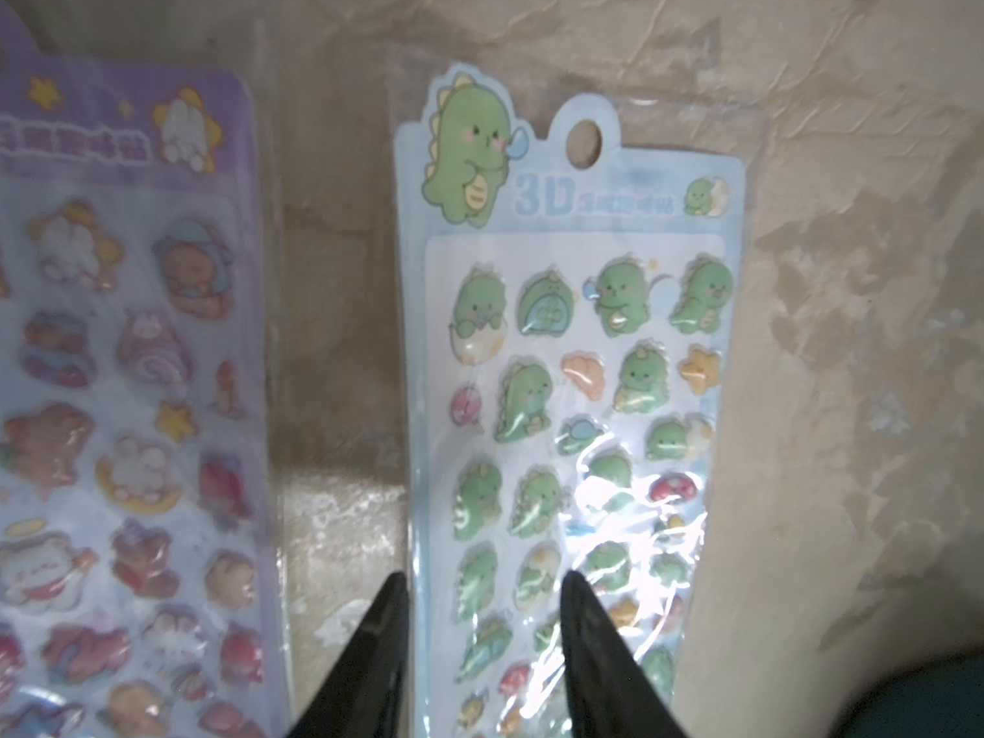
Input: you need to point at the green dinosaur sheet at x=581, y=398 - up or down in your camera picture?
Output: Up from the camera's view.
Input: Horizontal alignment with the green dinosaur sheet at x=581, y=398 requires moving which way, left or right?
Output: Right!
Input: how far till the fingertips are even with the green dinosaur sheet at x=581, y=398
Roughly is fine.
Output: Around 4 cm to go.
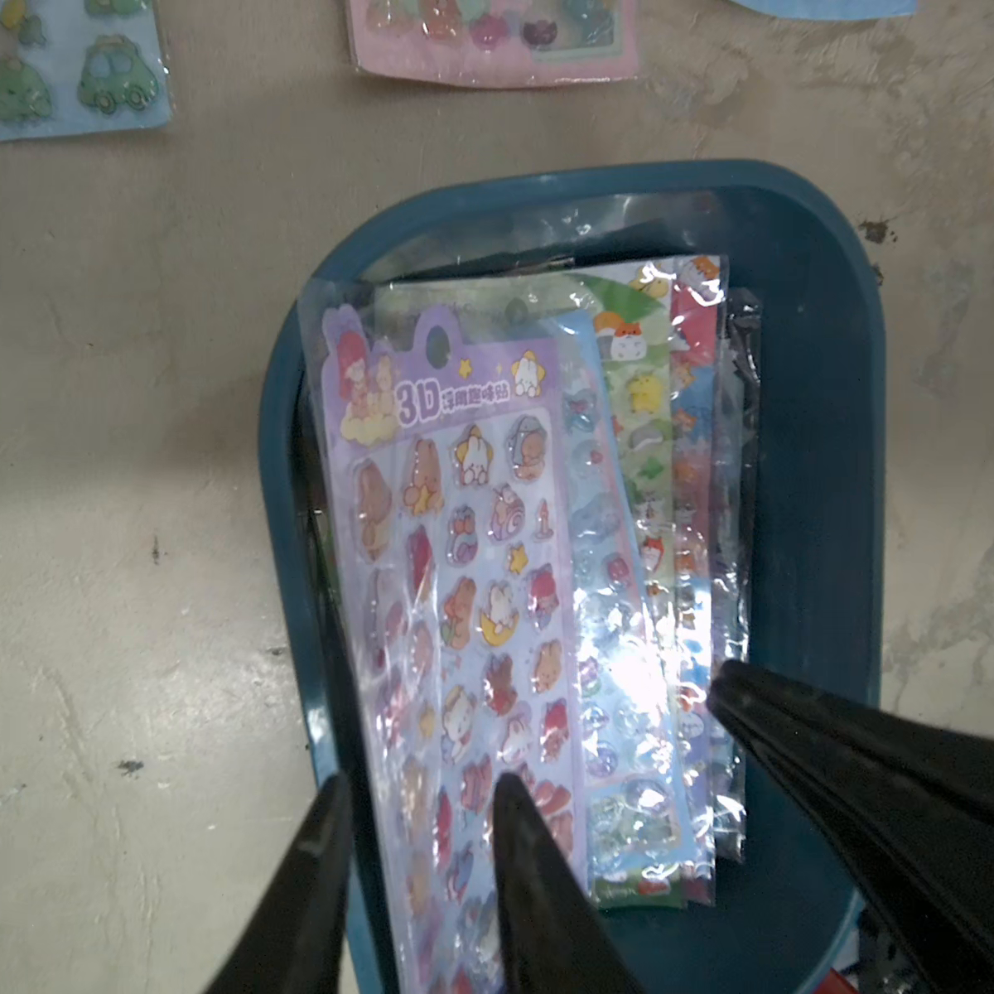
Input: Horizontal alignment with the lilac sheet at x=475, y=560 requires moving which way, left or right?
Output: Right!
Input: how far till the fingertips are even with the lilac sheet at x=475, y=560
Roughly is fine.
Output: Around 7 cm to go.
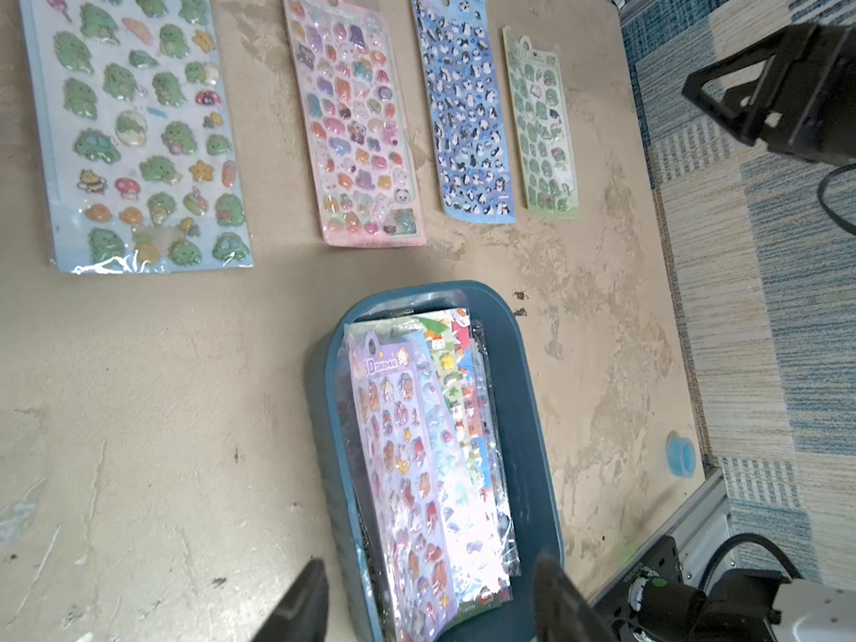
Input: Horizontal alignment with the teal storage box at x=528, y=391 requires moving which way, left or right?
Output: Right!
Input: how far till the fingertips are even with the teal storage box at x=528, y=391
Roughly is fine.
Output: Around 21 cm to go.
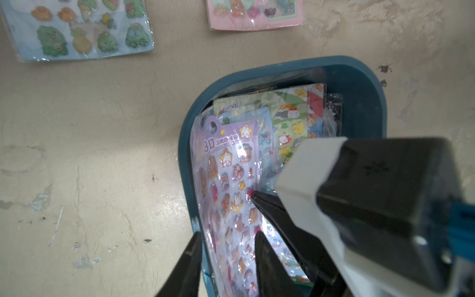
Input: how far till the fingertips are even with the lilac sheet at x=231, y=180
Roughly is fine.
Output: Around 6 cm to go.
